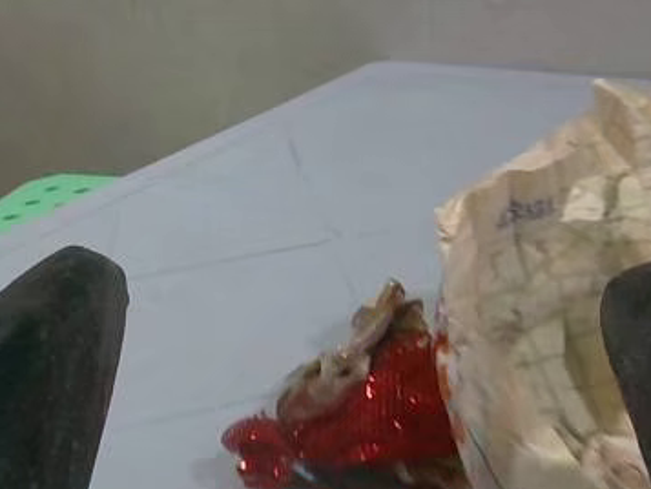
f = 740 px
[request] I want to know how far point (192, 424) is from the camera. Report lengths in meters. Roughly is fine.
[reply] 0.25 m.
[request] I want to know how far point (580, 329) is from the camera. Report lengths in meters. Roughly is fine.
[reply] 0.21 m.
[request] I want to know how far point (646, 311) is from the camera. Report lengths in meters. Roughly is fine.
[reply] 0.09 m.
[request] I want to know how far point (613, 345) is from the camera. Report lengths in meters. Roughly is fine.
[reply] 0.10 m.
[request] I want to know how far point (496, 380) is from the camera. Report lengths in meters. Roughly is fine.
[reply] 0.19 m.
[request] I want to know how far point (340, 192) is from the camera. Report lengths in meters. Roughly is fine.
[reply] 0.44 m.
